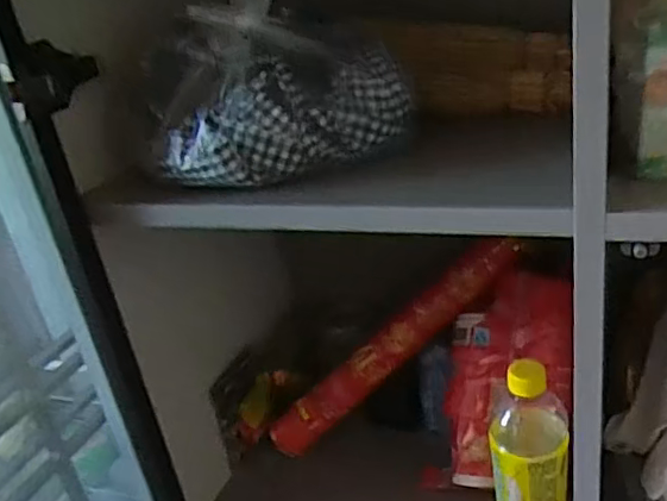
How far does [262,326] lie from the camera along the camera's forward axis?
0.892 metres

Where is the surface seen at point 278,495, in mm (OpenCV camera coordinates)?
(-67, 303, 844)

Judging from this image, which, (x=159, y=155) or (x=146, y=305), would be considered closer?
(x=159, y=155)

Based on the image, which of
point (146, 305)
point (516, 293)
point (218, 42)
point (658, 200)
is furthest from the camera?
point (146, 305)

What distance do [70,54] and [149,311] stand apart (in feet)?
0.990

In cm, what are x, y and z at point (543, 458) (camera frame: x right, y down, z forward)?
(17.8, 17.6, 56.3)

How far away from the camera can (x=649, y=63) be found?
390mm

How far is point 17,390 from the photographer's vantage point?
815 mm

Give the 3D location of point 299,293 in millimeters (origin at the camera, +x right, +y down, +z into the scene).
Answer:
(-46, 58, 916)

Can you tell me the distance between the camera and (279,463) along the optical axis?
851 millimetres

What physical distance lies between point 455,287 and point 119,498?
76.7 cm

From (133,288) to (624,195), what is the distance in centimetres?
50.9

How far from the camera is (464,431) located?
717 mm

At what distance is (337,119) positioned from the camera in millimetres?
513

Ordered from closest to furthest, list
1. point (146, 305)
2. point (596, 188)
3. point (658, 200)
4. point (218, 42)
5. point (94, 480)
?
1. point (596, 188)
2. point (658, 200)
3. point (218, 42)
4. point (146, 305)
5. point (94, 480)

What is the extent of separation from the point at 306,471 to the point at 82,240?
44.2cm

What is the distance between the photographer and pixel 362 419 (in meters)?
0.870

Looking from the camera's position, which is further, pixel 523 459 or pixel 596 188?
pixel 523 459

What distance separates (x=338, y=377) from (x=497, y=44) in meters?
0.419

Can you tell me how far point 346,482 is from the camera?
86.1 centimetres

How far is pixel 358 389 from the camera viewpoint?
785 mm

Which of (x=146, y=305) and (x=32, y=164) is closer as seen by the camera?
(x=32, y=164)

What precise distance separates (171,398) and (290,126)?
43.6cm
